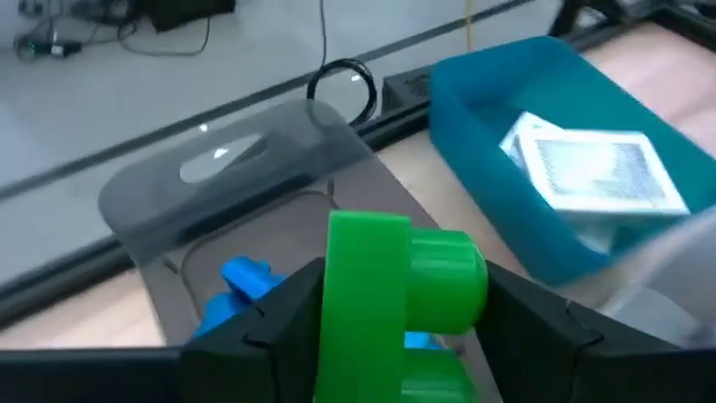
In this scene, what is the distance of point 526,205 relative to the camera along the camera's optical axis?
0.225 metres

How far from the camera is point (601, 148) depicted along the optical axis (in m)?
0.243

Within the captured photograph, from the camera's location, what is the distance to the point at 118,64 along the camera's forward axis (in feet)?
5.841

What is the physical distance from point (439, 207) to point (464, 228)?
0.085 feet

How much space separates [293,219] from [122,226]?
112 millimetres

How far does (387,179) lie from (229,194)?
116mm

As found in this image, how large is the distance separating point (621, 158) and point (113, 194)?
12.19 inches

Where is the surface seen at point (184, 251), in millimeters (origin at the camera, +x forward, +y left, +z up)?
(256, 126, -32)

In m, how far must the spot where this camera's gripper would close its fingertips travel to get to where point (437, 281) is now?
0.029

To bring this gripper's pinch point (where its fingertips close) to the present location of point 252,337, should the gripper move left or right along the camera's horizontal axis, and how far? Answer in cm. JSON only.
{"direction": "left", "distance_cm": 2.9}

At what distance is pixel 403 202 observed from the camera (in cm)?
19.7

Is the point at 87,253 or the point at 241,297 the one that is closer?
the point at 241,297

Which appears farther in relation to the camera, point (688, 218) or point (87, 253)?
point (87, 253)

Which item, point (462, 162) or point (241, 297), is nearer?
point (241, 297)

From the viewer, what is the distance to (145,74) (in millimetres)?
1739

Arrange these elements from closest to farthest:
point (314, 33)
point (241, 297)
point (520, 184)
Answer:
1. point (241, 297)
2. point (520, 184)
3. point (314, 33)

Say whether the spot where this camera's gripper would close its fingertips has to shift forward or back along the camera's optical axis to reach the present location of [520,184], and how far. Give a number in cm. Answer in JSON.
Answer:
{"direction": "forward", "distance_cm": 11.2}

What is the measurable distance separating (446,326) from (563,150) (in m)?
0.205

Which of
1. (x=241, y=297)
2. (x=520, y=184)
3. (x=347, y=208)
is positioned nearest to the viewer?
(x=241, y=297)

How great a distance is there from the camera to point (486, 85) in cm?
31.9

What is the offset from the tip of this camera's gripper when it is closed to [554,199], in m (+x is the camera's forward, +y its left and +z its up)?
(0.108, -0.107, 0.023)

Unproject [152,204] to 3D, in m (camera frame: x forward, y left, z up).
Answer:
(0.213, 0.123, 0.001)

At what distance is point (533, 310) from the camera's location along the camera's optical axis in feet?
0.229

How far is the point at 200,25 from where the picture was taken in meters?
1.983

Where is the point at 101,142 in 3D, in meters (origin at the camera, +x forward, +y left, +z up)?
(1.486, 1.077, 0.260)

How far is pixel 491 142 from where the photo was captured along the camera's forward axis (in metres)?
0.234

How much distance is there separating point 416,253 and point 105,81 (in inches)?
83.63
